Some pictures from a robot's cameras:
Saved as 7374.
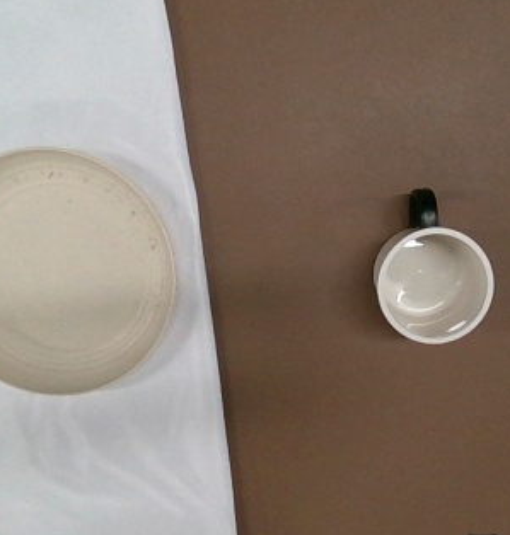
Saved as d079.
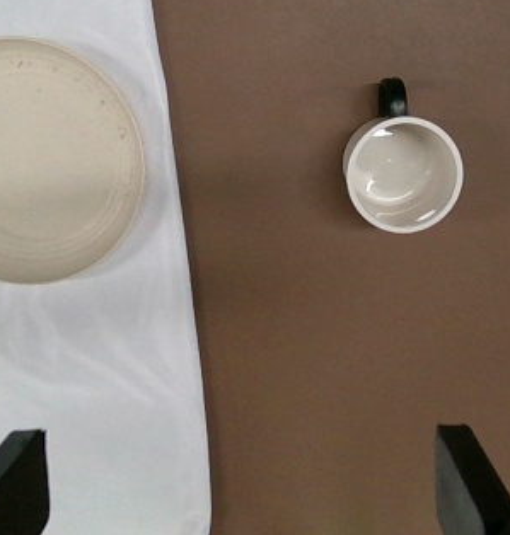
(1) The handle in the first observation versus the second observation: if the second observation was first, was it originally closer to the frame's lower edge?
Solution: No
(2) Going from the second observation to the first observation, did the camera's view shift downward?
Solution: No
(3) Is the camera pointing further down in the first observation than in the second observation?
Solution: No
